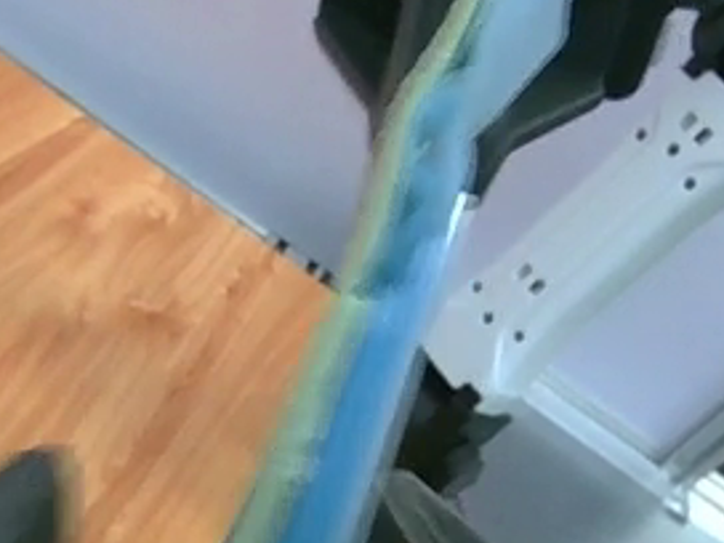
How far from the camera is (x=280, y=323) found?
82.8 centimetres

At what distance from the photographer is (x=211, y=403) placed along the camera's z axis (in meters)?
0.724

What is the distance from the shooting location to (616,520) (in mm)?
887

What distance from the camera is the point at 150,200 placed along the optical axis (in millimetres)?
845

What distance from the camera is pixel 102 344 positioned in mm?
706

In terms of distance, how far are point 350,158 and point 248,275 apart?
5.79 inches

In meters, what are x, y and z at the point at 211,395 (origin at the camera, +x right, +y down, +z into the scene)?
(-0.098, 0.080, 0.730)

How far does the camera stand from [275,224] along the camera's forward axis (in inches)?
38.60

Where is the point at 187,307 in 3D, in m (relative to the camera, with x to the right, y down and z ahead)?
(-0.122, 0.025, 0.782)

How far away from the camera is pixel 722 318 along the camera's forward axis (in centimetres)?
91.3

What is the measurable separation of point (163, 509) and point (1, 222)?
9.05 inches

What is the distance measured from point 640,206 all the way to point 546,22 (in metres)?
0.436

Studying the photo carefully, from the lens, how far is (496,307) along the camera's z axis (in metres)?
0.606

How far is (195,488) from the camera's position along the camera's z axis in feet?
2.176

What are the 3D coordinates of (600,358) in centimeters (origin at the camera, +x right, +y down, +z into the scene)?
(18.6, 7.1, 95.1)
